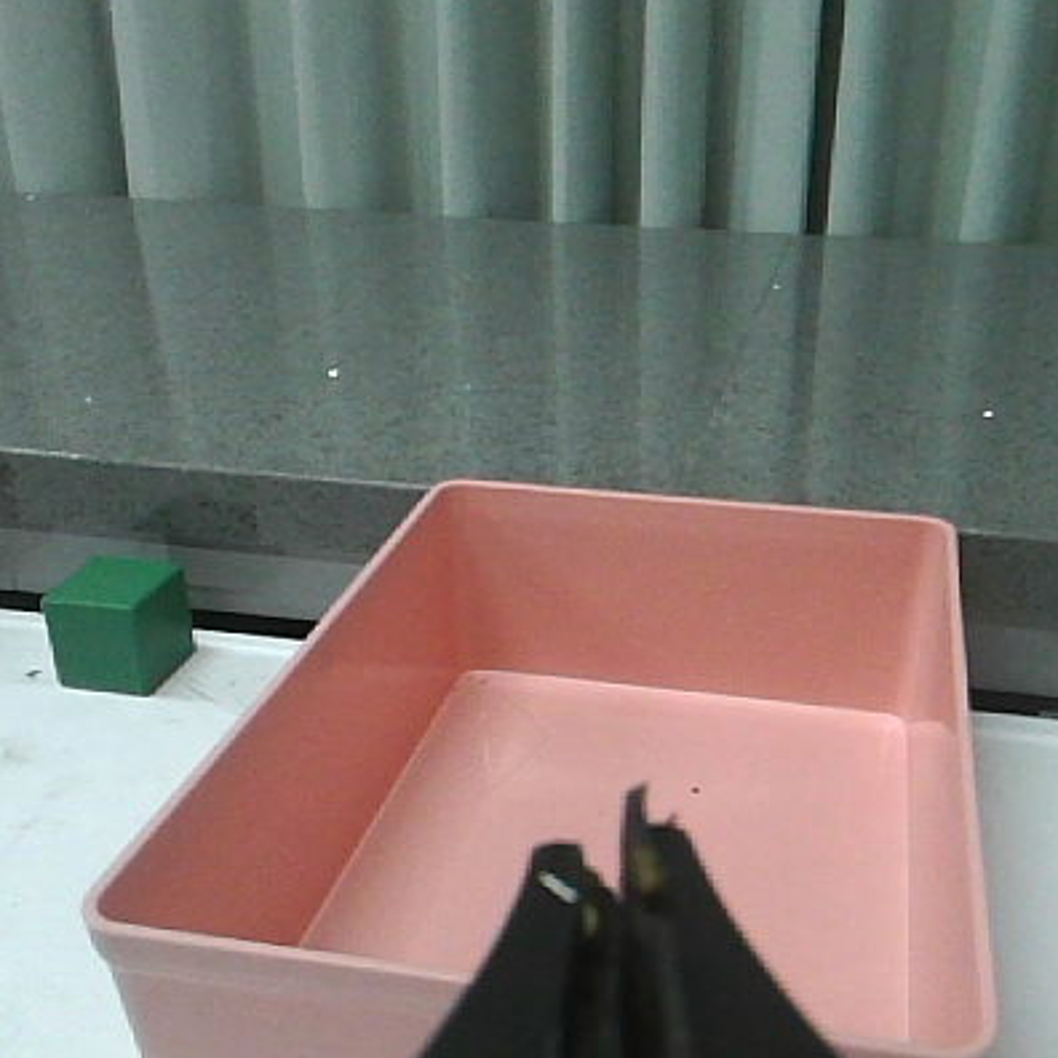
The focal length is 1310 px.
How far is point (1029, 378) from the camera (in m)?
0.792
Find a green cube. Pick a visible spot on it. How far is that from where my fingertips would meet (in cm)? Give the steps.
Where the fingertips would meet: at (623, 939), depth ≈ 11.7 cm
Green cube: at (121, 623), depth ≈ 62.4 cm
Forward = object depth - fingertip depth = 62.4 - 11.7 = 50.7 cm
Right of the fingertips ≈ -22.4 cm
Down from the fingertips ≈ -1.0 cm
Total distance = √(forward² + right² + down²) = √(50.7² + (-22.4)² + (-1.0)²) = 55.4 cm
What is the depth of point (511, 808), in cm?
55.1
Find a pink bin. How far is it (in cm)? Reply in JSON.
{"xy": [541, 650], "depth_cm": 63.9}
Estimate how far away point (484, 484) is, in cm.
60.5
